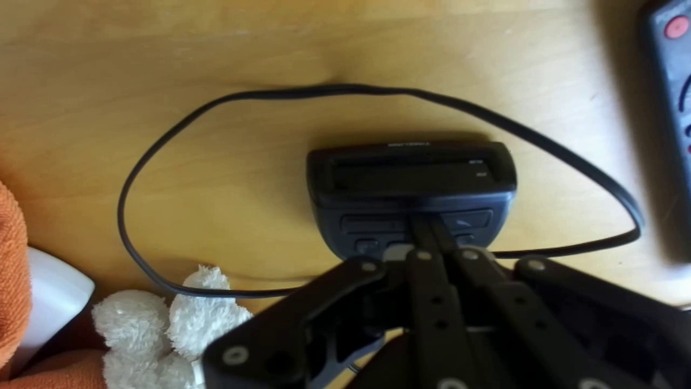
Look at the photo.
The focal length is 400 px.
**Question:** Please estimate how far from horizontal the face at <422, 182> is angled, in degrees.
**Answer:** 74

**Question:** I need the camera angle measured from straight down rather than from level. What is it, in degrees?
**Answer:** 32

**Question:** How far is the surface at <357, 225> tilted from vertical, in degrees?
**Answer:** 88

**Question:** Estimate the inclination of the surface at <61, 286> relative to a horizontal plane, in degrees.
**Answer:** 82

